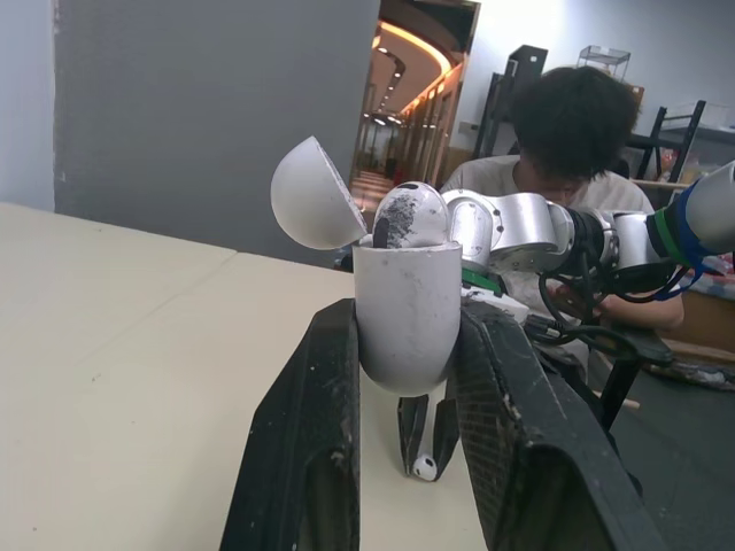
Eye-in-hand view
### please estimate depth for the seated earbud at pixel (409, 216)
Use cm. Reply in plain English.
From where the picture was taken, the seated earbud at pixel (409, 216) is about 8.1 cm away.

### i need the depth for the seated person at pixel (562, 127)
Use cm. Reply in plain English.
The seated person at pixel (562, 127) sits 79.8 cm from the camera.

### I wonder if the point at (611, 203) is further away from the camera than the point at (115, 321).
Yes

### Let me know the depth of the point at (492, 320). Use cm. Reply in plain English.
The distance from the camera to the point at (492, 320) is 8.0 cm.

